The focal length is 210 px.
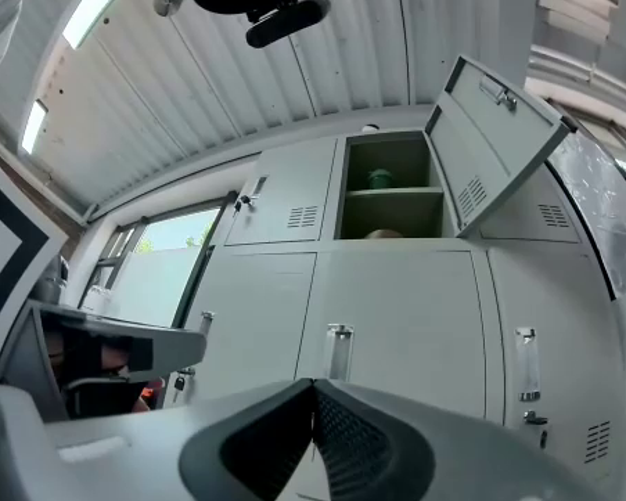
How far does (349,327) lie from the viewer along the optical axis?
31.3cm

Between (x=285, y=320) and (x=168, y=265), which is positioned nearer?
(x=285, y=320)

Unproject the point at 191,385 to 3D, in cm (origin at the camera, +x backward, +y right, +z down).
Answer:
(-32.7, -24.2, 25.9)

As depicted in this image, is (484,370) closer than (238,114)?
Yes

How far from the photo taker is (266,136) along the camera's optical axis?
1627 mm

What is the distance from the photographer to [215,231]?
1706 millimetres

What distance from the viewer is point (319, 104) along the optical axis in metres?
1.48

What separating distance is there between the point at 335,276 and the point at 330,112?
1.62 m

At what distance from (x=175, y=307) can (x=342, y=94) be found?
2110mm

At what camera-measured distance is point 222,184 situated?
1.92 metres

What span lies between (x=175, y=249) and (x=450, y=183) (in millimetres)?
2318

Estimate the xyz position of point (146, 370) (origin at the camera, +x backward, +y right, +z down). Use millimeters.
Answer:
(-91, -98, 67)

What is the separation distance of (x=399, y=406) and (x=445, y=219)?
0.53 m

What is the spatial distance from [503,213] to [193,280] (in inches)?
67.77

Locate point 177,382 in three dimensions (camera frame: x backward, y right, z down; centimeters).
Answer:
(-31.5, -26.5, 24.8)

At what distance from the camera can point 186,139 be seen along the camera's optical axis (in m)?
1.82

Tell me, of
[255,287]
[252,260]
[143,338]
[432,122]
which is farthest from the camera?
[432,122]

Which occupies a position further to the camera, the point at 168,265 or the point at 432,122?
the point at 168,265

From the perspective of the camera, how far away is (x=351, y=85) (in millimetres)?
1321

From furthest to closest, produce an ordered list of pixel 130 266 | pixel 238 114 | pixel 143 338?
pixel 130 266
pixel 238 114
pixel 143 338

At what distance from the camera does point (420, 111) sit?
126.8 cm

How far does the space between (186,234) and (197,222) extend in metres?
0.18

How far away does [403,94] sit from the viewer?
4.238 feet
